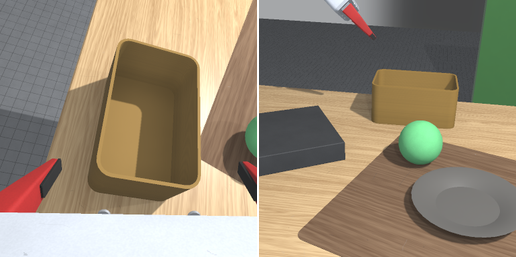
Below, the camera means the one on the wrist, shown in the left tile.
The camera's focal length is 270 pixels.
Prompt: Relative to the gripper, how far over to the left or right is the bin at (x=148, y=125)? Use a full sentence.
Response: Centering the tool tip on the bin at (x=148, y=125) calls for a sideways translation of 0.3 centimeters left.

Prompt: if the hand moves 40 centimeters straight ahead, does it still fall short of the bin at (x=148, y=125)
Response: no

